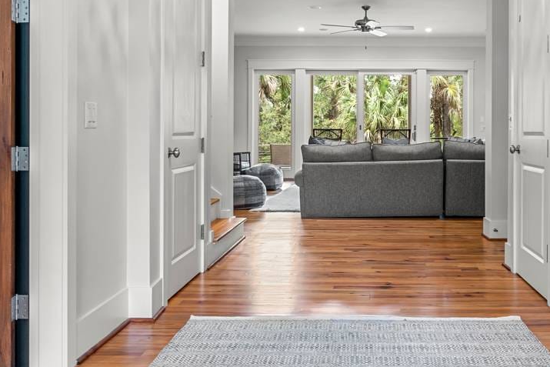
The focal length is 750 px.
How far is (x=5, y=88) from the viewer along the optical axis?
2.82 meters

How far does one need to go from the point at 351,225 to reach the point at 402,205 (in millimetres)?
695

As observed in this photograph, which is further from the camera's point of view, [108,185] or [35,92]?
[108,185]

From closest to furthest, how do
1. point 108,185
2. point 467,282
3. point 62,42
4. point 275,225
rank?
point 62,42 < point 108,185 < point 467,282 < point 275,225

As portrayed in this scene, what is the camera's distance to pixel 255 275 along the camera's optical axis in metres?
4.82

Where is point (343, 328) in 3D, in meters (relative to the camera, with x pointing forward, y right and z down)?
(3.49, 0.32, 0.66)

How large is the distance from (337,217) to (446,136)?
20.5ft

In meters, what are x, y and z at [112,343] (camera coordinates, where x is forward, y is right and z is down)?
(3.36, -0.68, 0.68)

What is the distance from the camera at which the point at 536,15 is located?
4.13 metres

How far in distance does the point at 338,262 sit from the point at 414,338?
197cm

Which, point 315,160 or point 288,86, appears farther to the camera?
point 288,86

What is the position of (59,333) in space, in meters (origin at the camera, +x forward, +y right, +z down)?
(2.95, -0.79, 0.55)

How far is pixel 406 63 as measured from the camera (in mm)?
13458

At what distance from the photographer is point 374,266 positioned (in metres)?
5.08

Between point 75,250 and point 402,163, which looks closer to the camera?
point 75,250

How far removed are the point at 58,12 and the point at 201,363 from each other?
1.45 metres

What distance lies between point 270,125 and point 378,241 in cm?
774

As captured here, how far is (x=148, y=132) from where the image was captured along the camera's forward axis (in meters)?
3.68

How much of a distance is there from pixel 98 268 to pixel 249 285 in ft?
4.53

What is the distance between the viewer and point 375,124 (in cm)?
1367

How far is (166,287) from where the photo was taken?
13.2 feet

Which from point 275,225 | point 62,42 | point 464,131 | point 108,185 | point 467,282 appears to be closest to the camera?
point 62,42

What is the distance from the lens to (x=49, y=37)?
2851 millimetres
